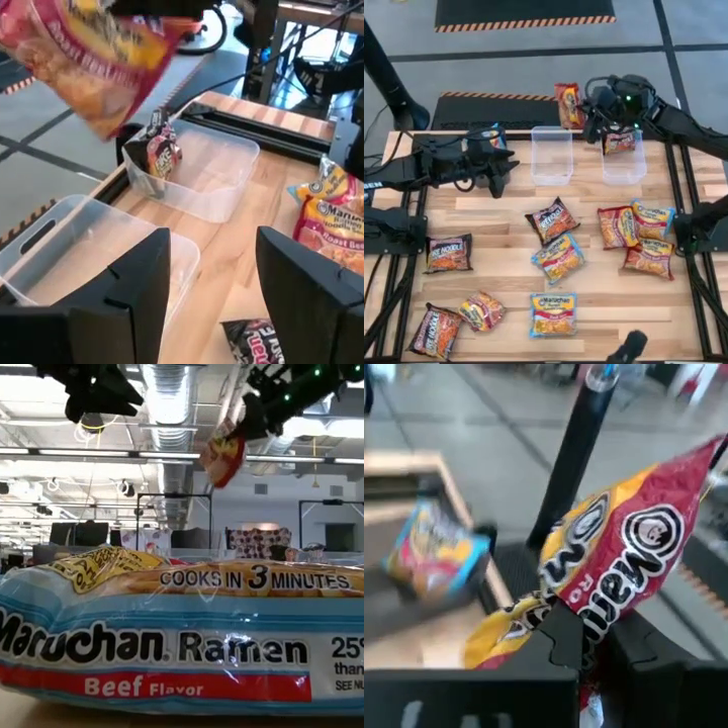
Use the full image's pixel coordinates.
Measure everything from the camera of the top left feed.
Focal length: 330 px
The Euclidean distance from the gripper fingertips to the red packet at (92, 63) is 189 mm.
